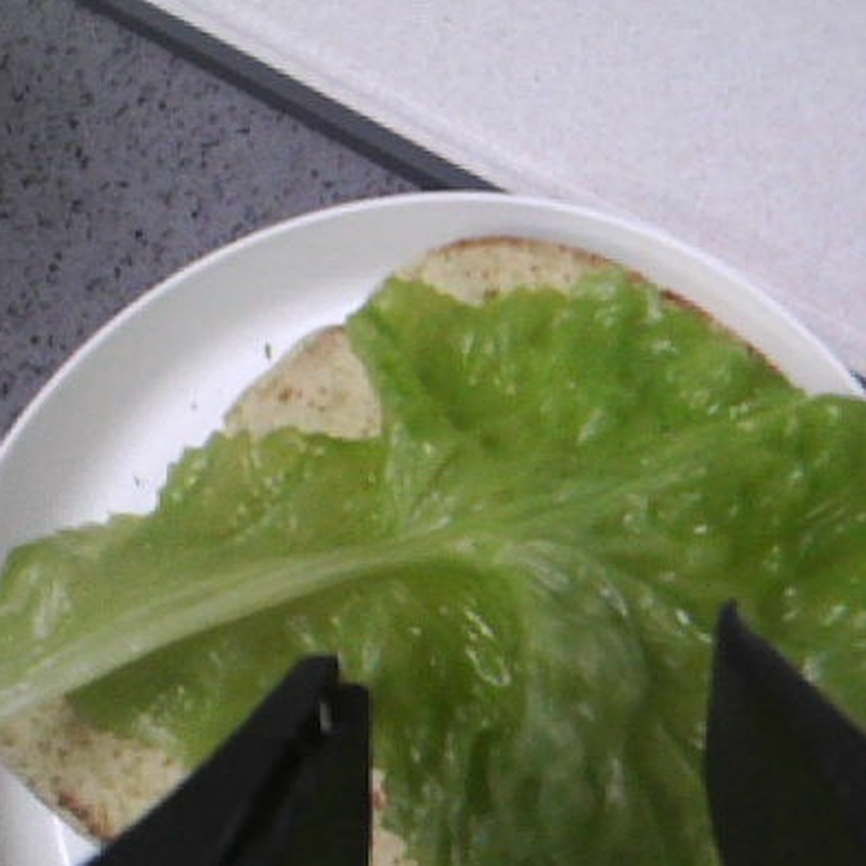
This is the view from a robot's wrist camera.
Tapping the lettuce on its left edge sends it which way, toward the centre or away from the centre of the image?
away from the centre
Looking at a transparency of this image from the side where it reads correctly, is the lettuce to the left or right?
right
